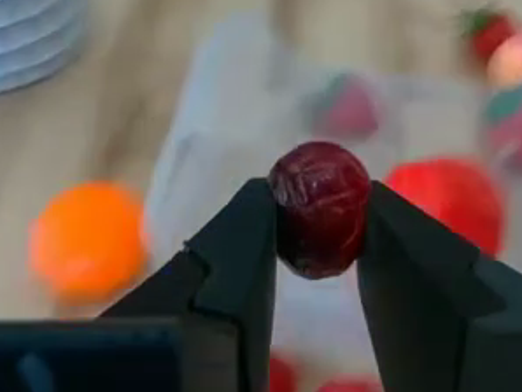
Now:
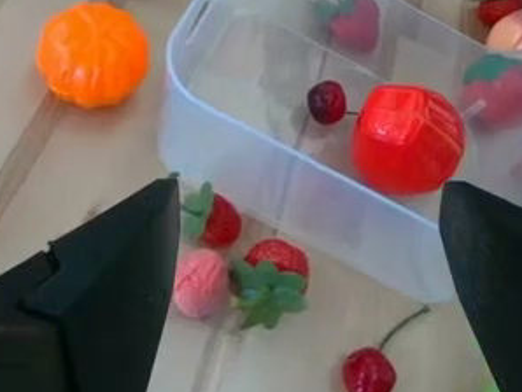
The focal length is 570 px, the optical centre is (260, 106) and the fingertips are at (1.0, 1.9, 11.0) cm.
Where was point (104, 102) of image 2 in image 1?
[114, 283]
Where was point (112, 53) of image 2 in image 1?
[107, 232]
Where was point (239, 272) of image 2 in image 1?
out of view
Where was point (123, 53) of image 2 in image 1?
[118, 227]
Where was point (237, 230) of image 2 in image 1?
[291, 383]
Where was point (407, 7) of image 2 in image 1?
[397, 74]
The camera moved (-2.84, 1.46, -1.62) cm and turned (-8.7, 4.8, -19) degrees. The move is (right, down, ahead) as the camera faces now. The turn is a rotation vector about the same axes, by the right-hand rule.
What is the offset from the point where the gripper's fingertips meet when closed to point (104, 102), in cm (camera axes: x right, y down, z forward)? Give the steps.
Same point in image 1: (114, 283)
Lens distortion: small
Without the rotation = (114, 283) rotated by (8.7, -4.8, 19) degrees = (31, 133)
Shift in x = 31 − 104 = -73 px
Pixels from centre = 31 − 260 = -229 px
Depth = (focal length × move right − pixels from centre × move ahead) / shift = (570 × (-2.84) − (-229) × (-1.62)) / (-73) = (-1618.8 − 370.98) / (-73) = -1989.78 / (-73) = 27.3 cm
Right of the camera = (x − centre x) × depth / focal length = (104 − 260) × 27.3 / 570 = -7.5 cm
Down from the camera = (y − centre y) × depth / focal length = (102 − 106) × 27.3 / 570 = -0.2 cm
From the fingertips = (right, down, depth) − fingertips = (-7.5, -0.2, 27.3) − (1.0, 1.9, 11.0) = (-8.5, -2.1, 16.3) cm
Between the fingers? no
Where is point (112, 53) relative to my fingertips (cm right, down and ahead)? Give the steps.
Same point in image 1: (107, 232)
Lens distortion: small
Without the rotation = (107, 232) rotated by (8.7, -4.8, 19) degrees = (39, 82)
Shift in x = 39 − 112 = -73 px
Pixels from centre = 39 − 260 = -221 px
Depth = (focal length × move right − pixels from centre × move ahead) / shift = (570 × (-2.84) − (-221) × (-1.62)) / (-73) = (-1618.8 − 358.02) / (-73) = -1976.82 / (-73) = 27.1 cm
Right of the camera = (x − centre x) × depth / focal length = (112 − 260) × 27.1 / 570 = -7.0 cm
Down from the camera = (y − centre y) × depth / focal length = (53 − 106) × 27.1 / 570 = -2.5 cm
From the fingertips = (right, down, depth) − fingertips = (-7.0, -2.5, 27.1) − (1.0, 1.9, 11.0) = (-8.0, -4.4, 16.1) cm
Between the fingers? no
